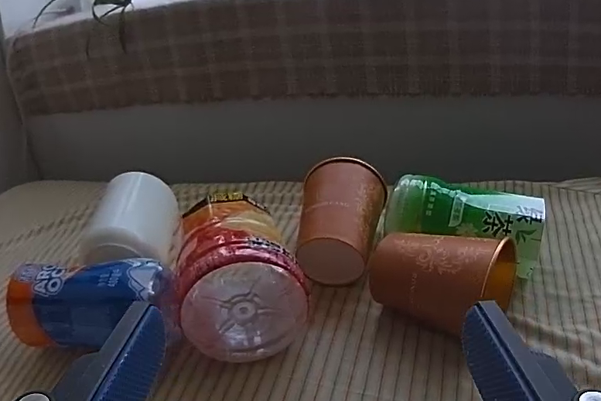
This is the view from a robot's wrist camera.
The cup at <432, 279> is at a depth of two hundred seventy-five millimetres.
The real-world width of the cup at <432, 279> is close to fifty-seven millimetres.
Seen from the camera, the green bottle lies at a depth of three hundred thirty-four millimetres.
